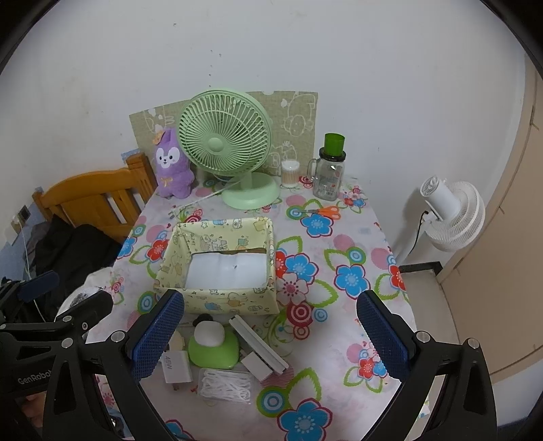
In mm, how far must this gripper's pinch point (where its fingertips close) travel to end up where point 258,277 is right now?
296

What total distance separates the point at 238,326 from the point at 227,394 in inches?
4.77

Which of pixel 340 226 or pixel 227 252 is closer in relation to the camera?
pixel 227 252

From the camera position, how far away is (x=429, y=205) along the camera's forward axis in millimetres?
584

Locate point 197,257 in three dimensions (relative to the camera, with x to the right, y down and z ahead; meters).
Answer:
(-0.165, 0.058, 0.455)

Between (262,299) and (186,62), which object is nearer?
(262,299)

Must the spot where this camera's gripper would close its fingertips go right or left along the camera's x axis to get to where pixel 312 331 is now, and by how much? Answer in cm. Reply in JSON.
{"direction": "right", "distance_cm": 7.5}

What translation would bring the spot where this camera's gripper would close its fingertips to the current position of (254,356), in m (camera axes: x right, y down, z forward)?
(-0.025, 0.156, 0.154)

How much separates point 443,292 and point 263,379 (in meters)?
1.515

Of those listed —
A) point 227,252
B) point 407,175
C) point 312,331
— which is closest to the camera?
point 312,331

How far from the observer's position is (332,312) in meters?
0.365

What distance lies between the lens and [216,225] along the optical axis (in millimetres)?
403

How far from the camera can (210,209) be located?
587 mm

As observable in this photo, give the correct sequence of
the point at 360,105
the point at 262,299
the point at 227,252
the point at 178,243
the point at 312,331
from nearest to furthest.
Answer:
1. the point at 262,299
2. the point at 312,331
3. the point at 178,243
4. the point at 227,252
5. the point at 360,105

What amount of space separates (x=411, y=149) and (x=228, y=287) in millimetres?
760

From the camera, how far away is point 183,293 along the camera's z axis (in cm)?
29.9

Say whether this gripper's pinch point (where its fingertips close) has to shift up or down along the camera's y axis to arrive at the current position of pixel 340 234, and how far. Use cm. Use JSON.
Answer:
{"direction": "up", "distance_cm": 3.0}

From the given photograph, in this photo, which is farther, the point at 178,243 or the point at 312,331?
the point at 178,243

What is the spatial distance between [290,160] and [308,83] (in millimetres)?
249

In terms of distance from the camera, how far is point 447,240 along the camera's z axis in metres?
0.544

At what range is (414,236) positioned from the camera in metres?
0.700

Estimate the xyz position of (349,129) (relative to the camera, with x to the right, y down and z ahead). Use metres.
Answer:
(0.251, -0.327, 0.573)

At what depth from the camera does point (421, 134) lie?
1.792 ft

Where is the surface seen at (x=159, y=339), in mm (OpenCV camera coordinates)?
(-52, 50, 79)

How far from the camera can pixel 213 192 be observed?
64.6 cm

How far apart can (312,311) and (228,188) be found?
0.426 meters

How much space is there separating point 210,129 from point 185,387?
19.41 inches
